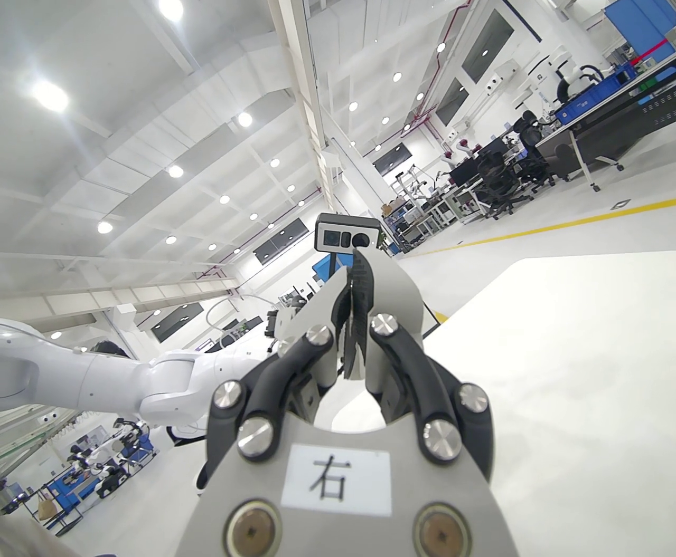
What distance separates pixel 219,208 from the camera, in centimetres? Approximately 489.0 centimetres.
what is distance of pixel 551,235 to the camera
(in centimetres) That's 217.9 centimetres.
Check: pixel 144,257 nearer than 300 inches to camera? Yes.
